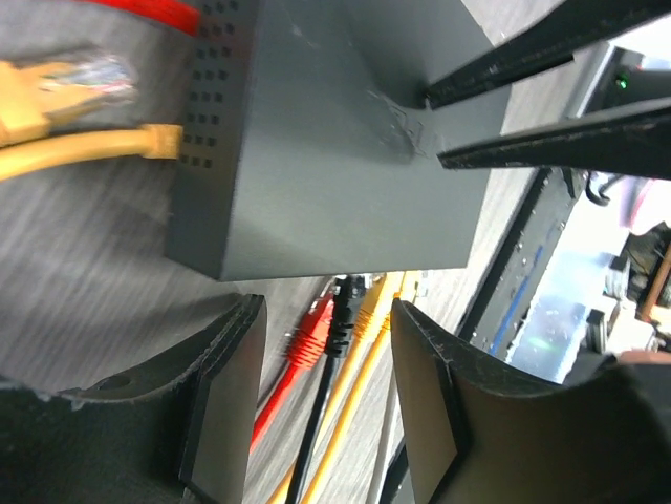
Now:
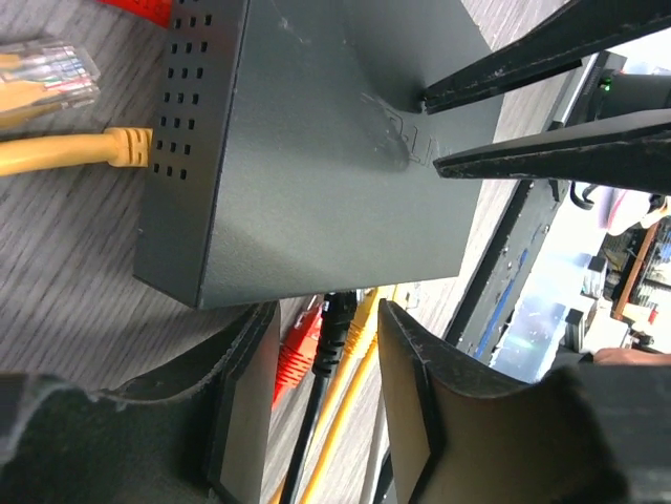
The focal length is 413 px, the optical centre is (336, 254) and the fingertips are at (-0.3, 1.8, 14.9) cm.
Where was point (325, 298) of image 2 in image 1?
[336, 284]
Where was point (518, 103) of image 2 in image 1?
[529, 99]
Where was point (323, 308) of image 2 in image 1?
[334, 292]
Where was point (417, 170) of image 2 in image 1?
[422, 163]
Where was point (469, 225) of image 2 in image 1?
[475, 216]
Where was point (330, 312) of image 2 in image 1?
[340, 296]
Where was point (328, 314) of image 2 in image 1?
[339, 298]
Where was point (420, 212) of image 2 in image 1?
[426, 203]
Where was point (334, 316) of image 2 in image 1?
[344, 300]
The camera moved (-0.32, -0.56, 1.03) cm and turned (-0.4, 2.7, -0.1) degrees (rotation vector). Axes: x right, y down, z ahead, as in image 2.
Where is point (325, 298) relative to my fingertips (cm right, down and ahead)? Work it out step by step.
In image 1: (336, 284)
Lens distortion: small
Without the rotation = (336, 284) rotated by (0.4, -2.7, 0.1) degrees = (316, 281)
Disparity in y = 281 − 298 = -17 px
Pixels from centre = 281 − 254 = 27 px
Depth = (focal length × move down − pixels from centre × move ahead) ÷ disparity = (413 × (-0.56) − 27 × 1.03) ÷ (-17) = (-231.28 − 27.81) ÷ (-17) = -259.09 ÷ (-17) = 15.2 cm
Right of the camera = (x − centre x) × depth ÷ focal length = (325 − 336) × 15.2 ÷ 413 = -0.4 cm
Down from the camera = (y − centre y) × depth ÷ focal length = (298 − 254) × 15.2 ÷ 413 = 1.6 cm
From the fingertips = (right, down, depth) − fingertips = (-0.4, 1.6, 15.2) − (-0.3, 1.8, 14.9) = (-0.1, -0.2, 0.3) cm
Between the fingers? yes
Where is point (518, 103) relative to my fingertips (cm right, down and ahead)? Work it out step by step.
In image 1: (529, 99)
Lens distortion: small
Without the rotation = (529, 99) rotated by (0.4, -2.7, 0.1) degrees = (507, 99)
Disparity in x = 507 − 518 = -11 px
Pixels from centre = 507 − 336 = 171 px
Depth = (focal length × move right − pixels from centre × move ahead) ÷ disparity = (413 × (-0.32) − 171 × 1.03) ÷ (-11) = (-132.16 − 176.13) ÷ (-11) = -308.29 ÷ (-11) = 28.0 cm
Right of the camera ≈ 12.5 cm
Down from the camera ≈ -10.3 cm
From the fingertips = (right, down, depth) − fingertips = (12.5, -10.3, 28.0) − (-0.3, 1.8, 14.9) = (12.8, -12.1, 13.1) cm
Between the fingers? no
